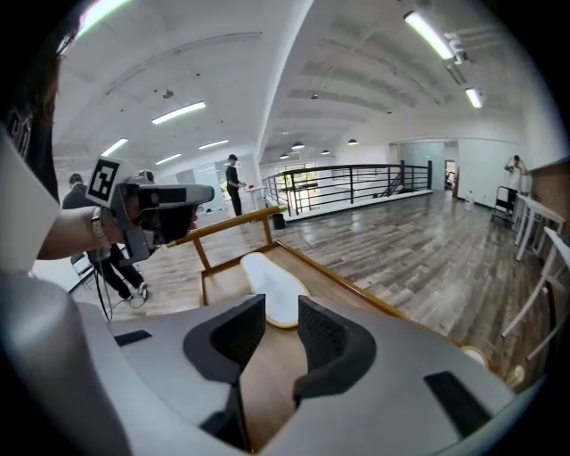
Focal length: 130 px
So how far away from us is the crosswise slipper @ (271, 287) in this picture?
about 1.0 ft
How much farther than the spot at (321, 221) is the spot at (329, 208) from the camera?
about 1.3 ft
What's the camera depth reading for the spot at (252, 240)?
about 7.5 ft
Would you say the spot at (292, 303) is behind the spot at (161, 266), depth-wise, from the camera's view?
no
From where this photo was taken, how far away is the spot at (309, 215)?
about 9.0 ft
